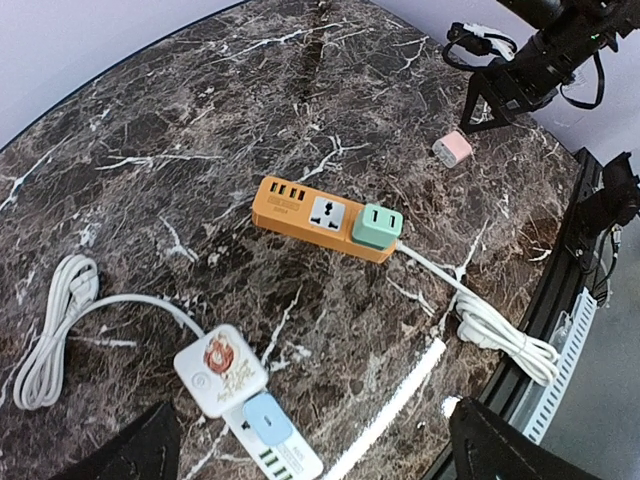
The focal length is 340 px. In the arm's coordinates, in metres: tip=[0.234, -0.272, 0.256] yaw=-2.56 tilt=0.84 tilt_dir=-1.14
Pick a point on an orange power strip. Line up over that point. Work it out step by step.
Orange power strip: at (290, 209)
Spot straight below the gripper: (277, 395)
Gap right in the picture ≈ 0.009 m
Gap up in the picture ≈ 0.187 m
Picture right, in the arm's axes = (cos(yaw), sin(yaw)) = (cos(-2.56), sin(-2.56)) = (-0.836, -0.549)
Picture up, in the arm's axes = (-sin(yaw), cos(yaw)) = (0.549, -0.836)
Move = gap right × picture right + gap up × picture up = 0.009 × (-0.836, -0.549) + 0.187 × (0.549, -0.836) = (0.095, -0.161) m
Target = tip + move = (0.234, -0.272) + (0.095, -0.161) = (0.329, -0.433) m
Length of the move = √(0.095² + (-0.161)²) = 0.187 m
Lined up before the move (within 0.02 m)? 0.187 ≥ 0.02, so no
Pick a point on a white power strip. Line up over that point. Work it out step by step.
White power strip: at (290, 460)
Spot straight below the gripper: (277, 395)
Gap right in the picture ≈ 0.010 m
Gap up in the picture ≈ -0.062 m
Picture right, in the arm's axes = (cos(yaw), sin(yaw)) = (cos(-2.56), sin(-2.56)) = (-0.836, -0.549)
Picture up, in the arm's axes = (-sin(yaw), cos(yaw)) = (0.549, -0.836)
Move = gap right × picture right + gap up × picture up = 0.010 × (-0.836, -0.549) + (-0.062) × (0.549, -0.836) = (-0.042, 0.046) m
Target = tip + move = (0.234, -0.272) + (-0.042, 0.046) = (0.192, -0.226) m
Length of the move = √((-0.042)² + 0.046²) = 0.062 m
Lined up before the move (within 0.02 m)? 0.062 ≥ 0.02, so no
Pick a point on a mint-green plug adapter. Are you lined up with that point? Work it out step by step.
Mint-green plug adapter: at (378, 224)
Spot straight below the gripper: (277, 395)
Gap right in the picture ≈ 0.087 m
Gap up in the picture ≈ 0.152 m
Picture right, in the arm's axes = (cos(yaw), sin(yaw)) = (cos(-2.56), sin(-2.56)) = (-0.836, -0.549)
Picture up, in the arm's axes = (-sin(yaw), cos(yaw)) = (0.549, -0.836)
Move = gap right × picture right + gap up × picture up = 0.087 × (-0.836, -0.549) + 0.152 × (0.549, -0.836) = (0.011, -0.175) m
Target = tip + move = (0.234, -0.272) + (0.011, -0.175) = (0.245, -0.447) m
Length of the move = √(0.011² + (-0.175)²) = 0.175 m
Lined up (within 0.02 m)? 0.175 ≥ 0.02, so no
